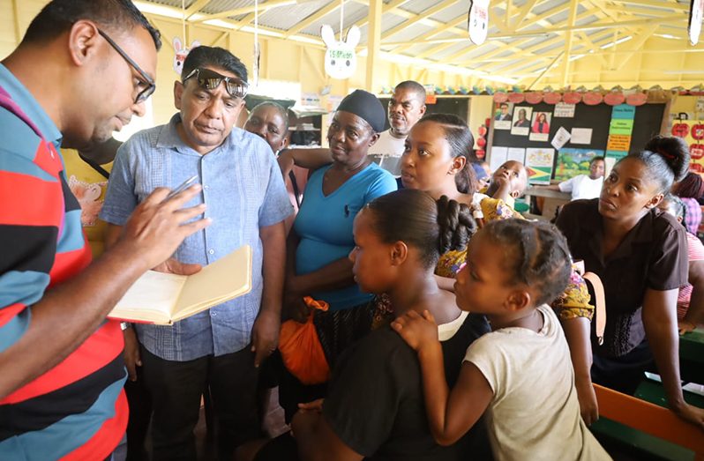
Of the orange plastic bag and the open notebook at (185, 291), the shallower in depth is the open notebook.
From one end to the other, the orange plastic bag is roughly 0.2 meters.
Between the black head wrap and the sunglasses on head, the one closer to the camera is the sunglasses on head.
